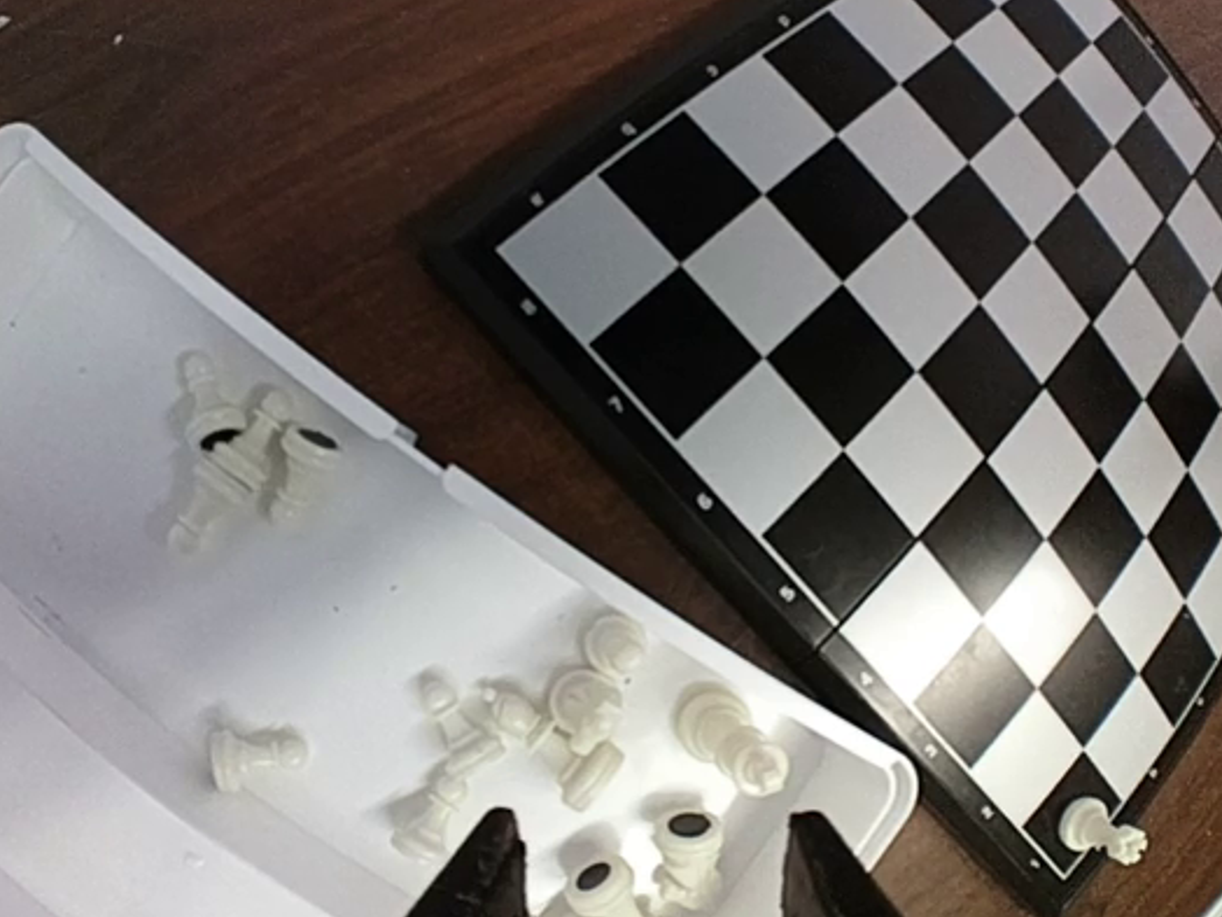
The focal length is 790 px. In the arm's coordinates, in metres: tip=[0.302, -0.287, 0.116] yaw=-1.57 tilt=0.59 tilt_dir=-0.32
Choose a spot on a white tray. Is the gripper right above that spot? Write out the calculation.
White tray: at (22, 442)
Going straight down, the gripper lands at: (580, 709)
Gap right in the image: about -0.156 m
Gap up in the image: about 0.062 m
Image right, in the arm's axes = (cos(yaw), sin(yaw)) = (cos(-1.57), sin(-1.57)) = (0.001, -1.000)
Image up, in the arm's axes = (-sin(yaw), cos(yaw)) = (1.000, 0.001)
Move = gap right * image right + gap up * image up = -0.156 * (0.001, -1.000) + 0.062 * (1.000, 0.001) = (0.062, 0.156) m
Target = tip + move = (0.302, -0.287) + (0.062, 0.156) = (0.364, -0.131) m
Length of the move = sqrt(0.062^2 + 0.156^2) = 0.168 m
Lined up (within 0.02 m)? 0.168 >= 0.02, so no
